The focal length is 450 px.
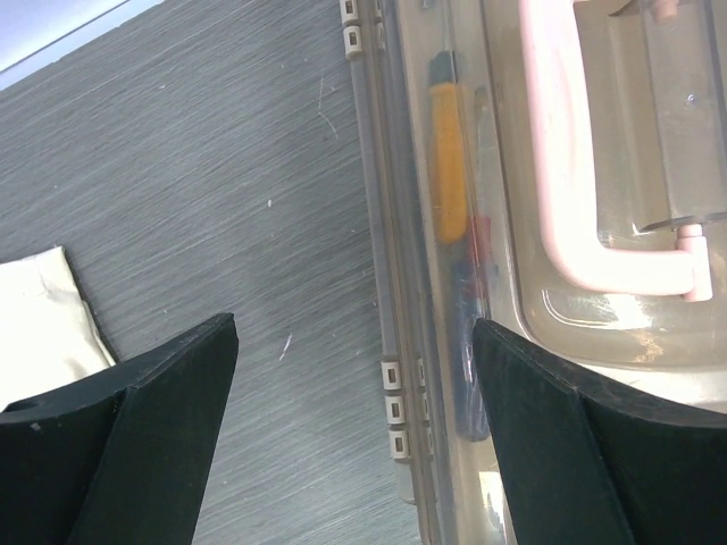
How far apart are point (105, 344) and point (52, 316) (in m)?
0.047

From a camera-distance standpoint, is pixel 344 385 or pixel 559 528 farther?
pixel 344 385

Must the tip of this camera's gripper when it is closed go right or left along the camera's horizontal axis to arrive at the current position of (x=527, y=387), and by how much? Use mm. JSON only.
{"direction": "right", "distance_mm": 41}

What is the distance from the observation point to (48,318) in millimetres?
369

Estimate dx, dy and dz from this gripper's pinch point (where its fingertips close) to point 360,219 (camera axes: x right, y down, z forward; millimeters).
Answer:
(-1, -63, 221)

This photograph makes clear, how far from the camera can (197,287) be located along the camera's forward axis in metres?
0.384

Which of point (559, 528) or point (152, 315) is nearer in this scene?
point (559, 528)

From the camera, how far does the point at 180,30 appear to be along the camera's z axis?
0.390 m

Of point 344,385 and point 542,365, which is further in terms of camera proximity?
point 344,385

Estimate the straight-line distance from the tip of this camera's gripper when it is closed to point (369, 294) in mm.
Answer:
219

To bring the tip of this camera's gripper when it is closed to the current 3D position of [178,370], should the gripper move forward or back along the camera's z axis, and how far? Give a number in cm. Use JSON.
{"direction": "back", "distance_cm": 4.9}

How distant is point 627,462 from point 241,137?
1.239 feet

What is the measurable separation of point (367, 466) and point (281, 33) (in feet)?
1.226

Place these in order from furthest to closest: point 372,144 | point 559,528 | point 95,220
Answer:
point 95,220
point 372,144
point 559,528

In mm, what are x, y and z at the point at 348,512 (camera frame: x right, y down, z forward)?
(-13, 197, 367)

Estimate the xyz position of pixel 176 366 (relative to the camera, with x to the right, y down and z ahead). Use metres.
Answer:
(-0.042, 0.021, 0.100)

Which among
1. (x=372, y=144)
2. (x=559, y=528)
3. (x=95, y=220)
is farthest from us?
(x=95, y=220)

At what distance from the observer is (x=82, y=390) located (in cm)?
8.4

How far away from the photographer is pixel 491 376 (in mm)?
135

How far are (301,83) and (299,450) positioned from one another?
310 millimetres

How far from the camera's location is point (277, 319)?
376 millimetres

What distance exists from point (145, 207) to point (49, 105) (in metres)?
0.135

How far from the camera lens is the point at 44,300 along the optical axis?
37.3 centimetres

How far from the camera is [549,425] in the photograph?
9.3cm

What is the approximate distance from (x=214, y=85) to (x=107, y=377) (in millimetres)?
357

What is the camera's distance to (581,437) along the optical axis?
0.080m

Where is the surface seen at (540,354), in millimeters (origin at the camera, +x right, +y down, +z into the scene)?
(43, 20, 108)
